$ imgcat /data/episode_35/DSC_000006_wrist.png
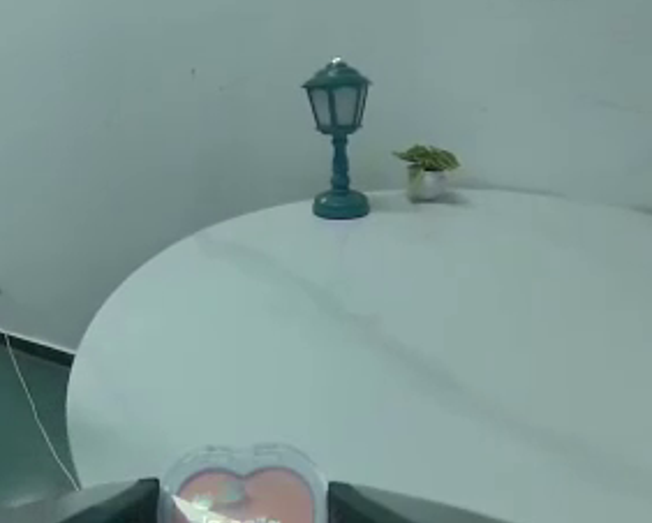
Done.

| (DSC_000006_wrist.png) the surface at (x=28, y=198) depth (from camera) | 85.6 cm |
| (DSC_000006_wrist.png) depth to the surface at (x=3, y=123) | 75.8 cm |
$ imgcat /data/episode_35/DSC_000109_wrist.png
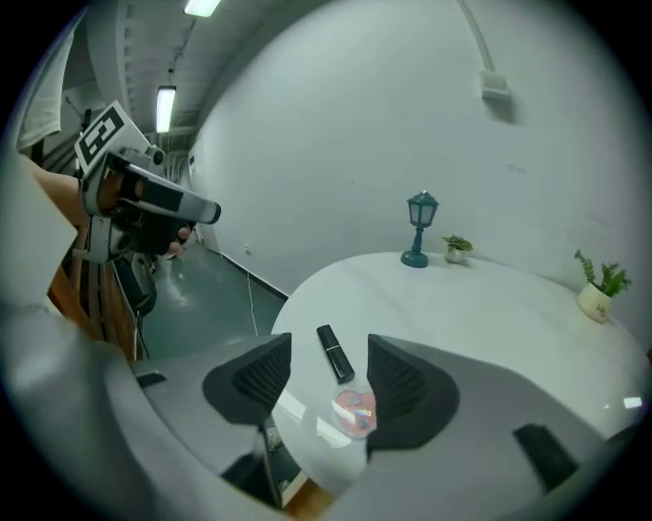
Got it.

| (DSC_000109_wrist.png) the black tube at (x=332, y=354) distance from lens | 16.9 cm |
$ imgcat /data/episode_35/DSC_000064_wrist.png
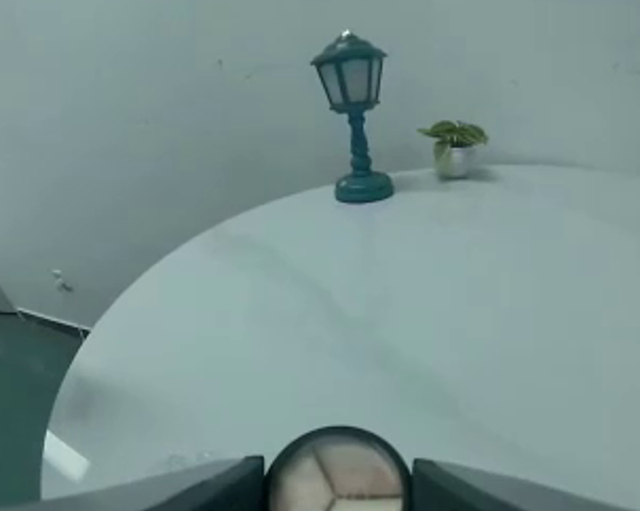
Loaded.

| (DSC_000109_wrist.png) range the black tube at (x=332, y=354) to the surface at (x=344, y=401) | 5.5 cm |
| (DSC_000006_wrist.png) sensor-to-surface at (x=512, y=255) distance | 38.1 cm |
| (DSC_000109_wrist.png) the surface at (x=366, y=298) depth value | 28.7 cm |
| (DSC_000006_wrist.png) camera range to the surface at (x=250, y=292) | 31.1 cm |
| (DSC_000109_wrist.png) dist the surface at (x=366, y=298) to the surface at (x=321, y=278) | 12.1 cm |
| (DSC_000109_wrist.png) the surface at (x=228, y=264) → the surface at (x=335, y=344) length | 243.4 cm |
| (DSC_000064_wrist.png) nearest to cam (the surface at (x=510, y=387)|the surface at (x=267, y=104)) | the surface at (x=510, y=387) |
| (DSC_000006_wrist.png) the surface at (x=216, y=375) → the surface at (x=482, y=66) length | 61.1 cm |
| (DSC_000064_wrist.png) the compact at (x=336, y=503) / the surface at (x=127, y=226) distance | 106.4 cm |
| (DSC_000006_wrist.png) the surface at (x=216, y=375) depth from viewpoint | 21.3 cm |
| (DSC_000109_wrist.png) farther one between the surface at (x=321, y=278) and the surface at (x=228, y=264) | the surface at (x=228, y=264) |
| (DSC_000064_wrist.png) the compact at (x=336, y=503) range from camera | 9.3 cm |
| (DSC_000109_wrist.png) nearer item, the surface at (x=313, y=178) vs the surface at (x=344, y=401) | the surface at (x=344, y=401) |
